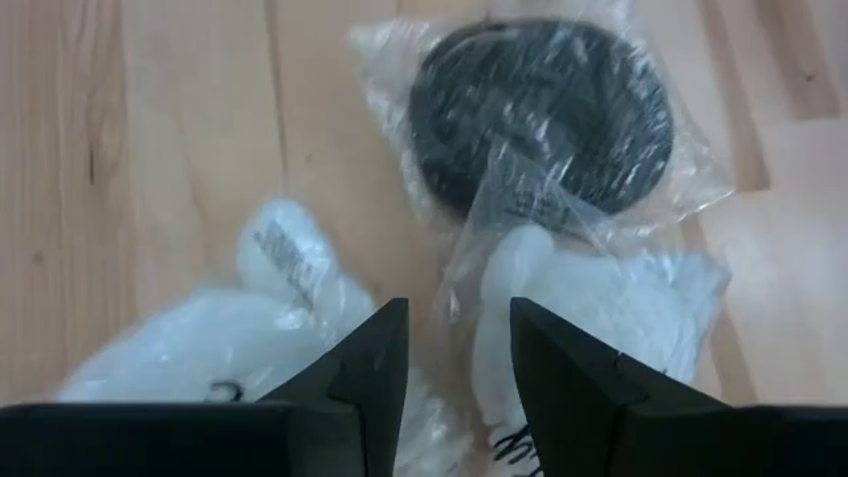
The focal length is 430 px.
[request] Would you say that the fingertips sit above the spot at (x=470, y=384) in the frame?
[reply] yes
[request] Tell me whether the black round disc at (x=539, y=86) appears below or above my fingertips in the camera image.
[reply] above
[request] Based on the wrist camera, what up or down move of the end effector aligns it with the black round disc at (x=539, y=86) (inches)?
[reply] 2 inches up
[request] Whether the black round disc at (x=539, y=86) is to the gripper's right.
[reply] yes
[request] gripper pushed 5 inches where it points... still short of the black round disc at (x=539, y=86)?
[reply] no
